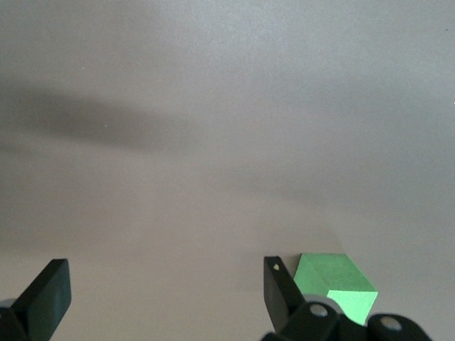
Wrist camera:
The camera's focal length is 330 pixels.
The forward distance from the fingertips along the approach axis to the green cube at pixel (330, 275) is 18.6 cm.
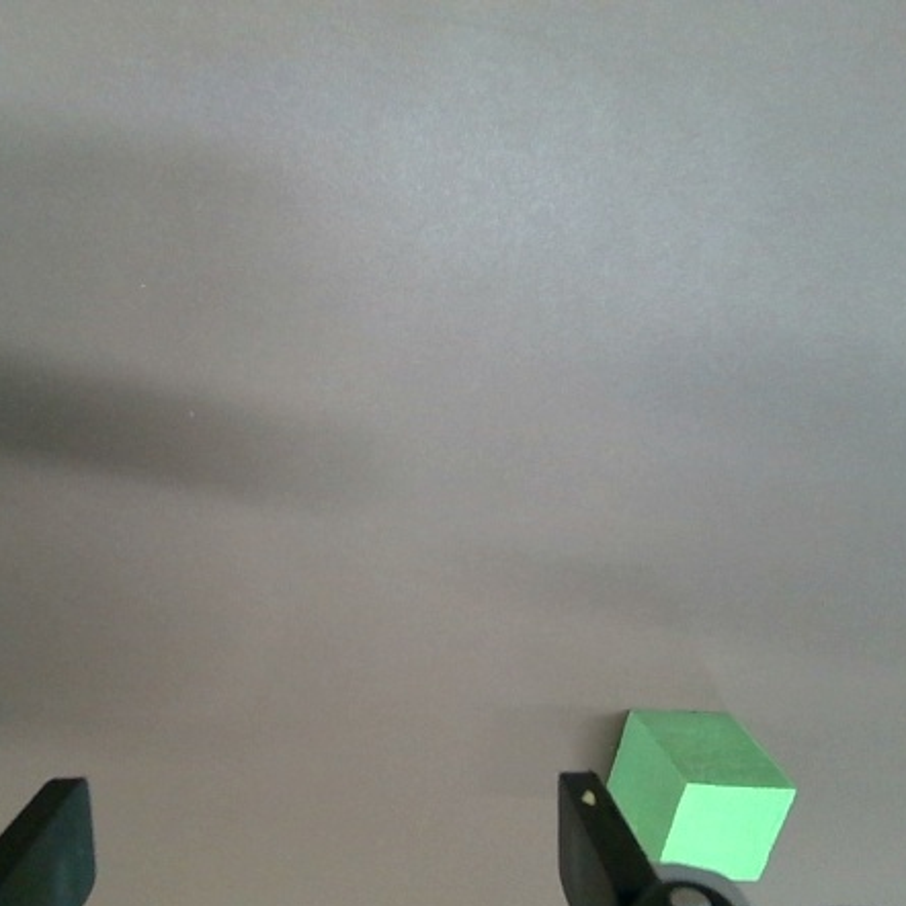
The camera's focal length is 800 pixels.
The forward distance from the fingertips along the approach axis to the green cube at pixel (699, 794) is 19.5 cm.
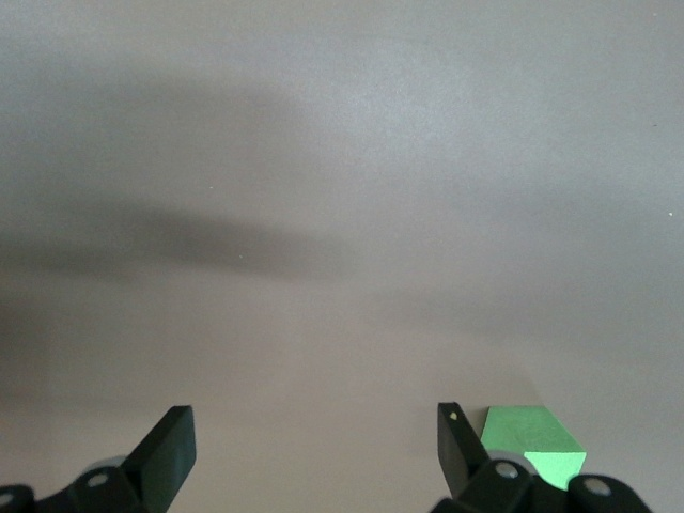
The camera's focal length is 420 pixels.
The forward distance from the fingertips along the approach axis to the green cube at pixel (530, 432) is 18.9 cm.
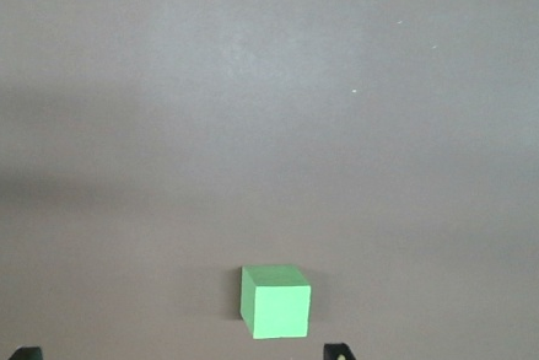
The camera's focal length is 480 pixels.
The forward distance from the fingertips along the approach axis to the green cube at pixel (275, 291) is 31.9 cm.
